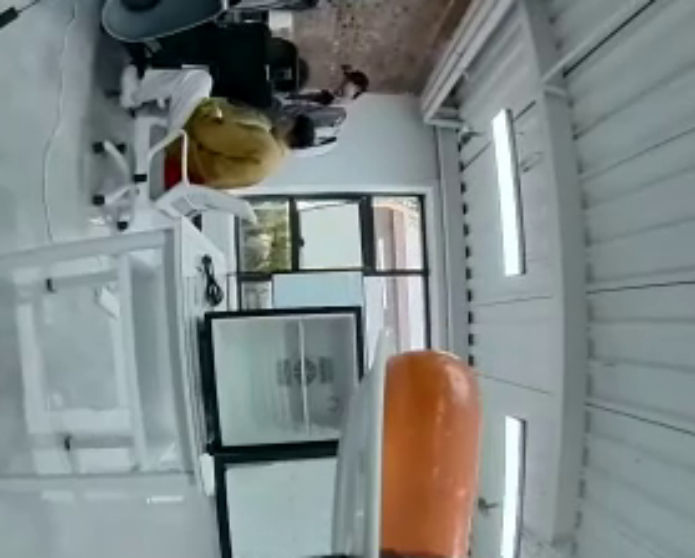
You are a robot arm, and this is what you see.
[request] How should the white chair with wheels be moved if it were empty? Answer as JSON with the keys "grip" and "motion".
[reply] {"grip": "hold the backrest or an armrest", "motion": "roll it slowly along the floor"}
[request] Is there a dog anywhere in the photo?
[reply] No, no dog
[request] Of the two, the surface at x=641, y=272 and the surface at x=521, y=327, which is closest to the camera?
[reply] The surface at x=641, y=272
[request] Tell me how far into the scene the surface at x=85, y=347 sits, measured from the camera. Round it. Say it as you would aloud.
[reply] One hundred sixty-six centimetres
[request] Estimate the true distance between the surface at x=153, y=180 and the point at x=429, y=464. Round it. Say it as you would aloud.
[reply] Two hundred twenty-four centimetres
[request] What distance separates the point at x=429, y=464 from the camera? Round it. Say it as you would aloud.
[reply] Eleven centimetres
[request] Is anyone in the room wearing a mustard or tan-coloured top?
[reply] Yes, a seated person
